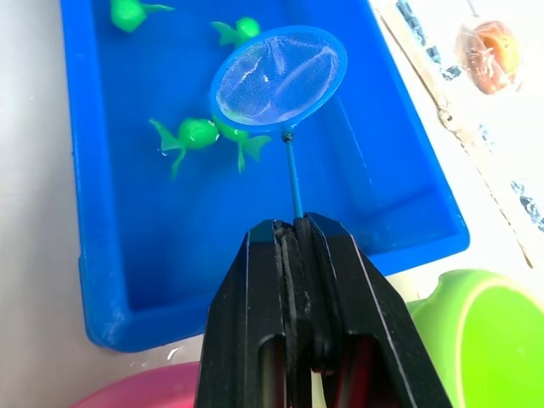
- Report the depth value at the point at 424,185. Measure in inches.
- 8in.
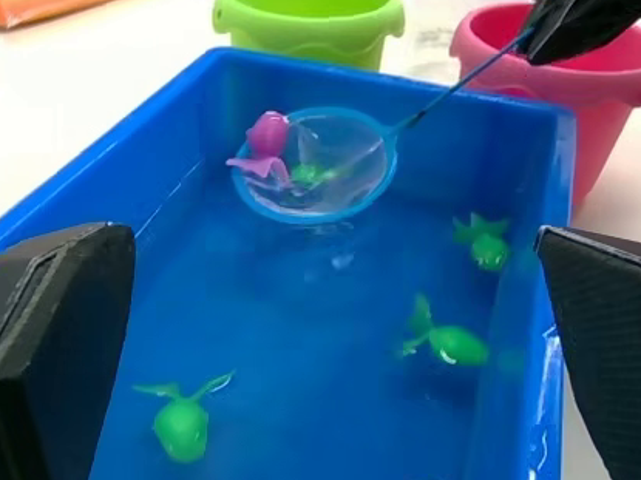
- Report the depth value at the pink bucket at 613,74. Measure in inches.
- 11in.
